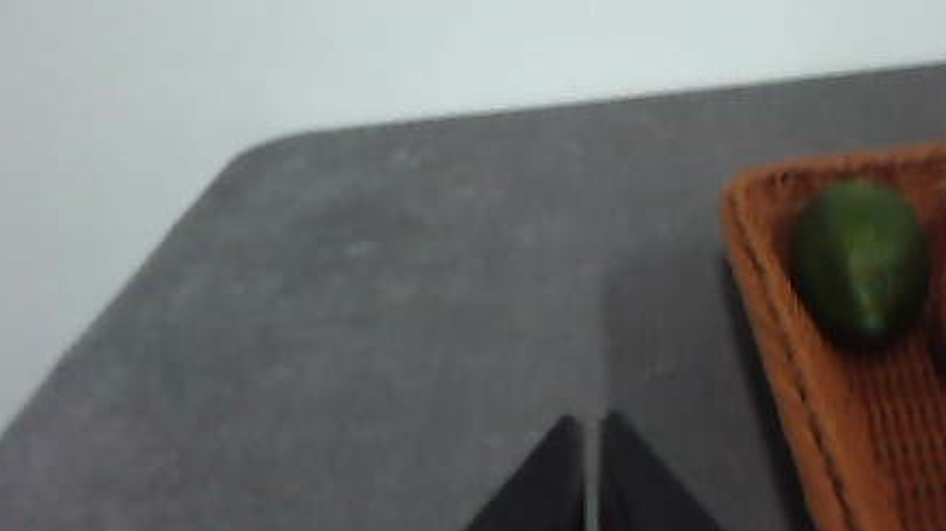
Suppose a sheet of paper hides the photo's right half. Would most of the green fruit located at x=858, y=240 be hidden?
Yes.
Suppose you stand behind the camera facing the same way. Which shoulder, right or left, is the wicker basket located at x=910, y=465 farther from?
Left.
